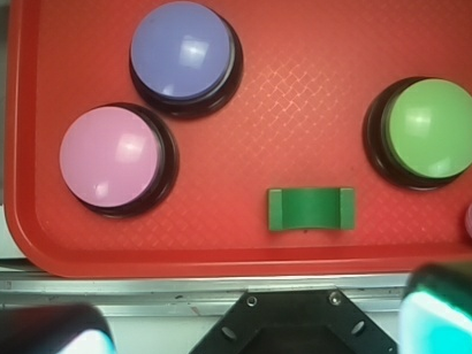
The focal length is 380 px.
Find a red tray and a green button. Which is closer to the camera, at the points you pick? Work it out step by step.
Red tray: pixel (344, 2), depth ~ 30.1 cm
Green button: pixel (434, 129), depth ~ 26.6 cm
Depths: 26.6 < 30.1
Closer to the camera: green button
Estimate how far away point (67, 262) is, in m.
0.270
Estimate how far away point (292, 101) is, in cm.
29.4
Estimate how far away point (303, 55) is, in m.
0.297
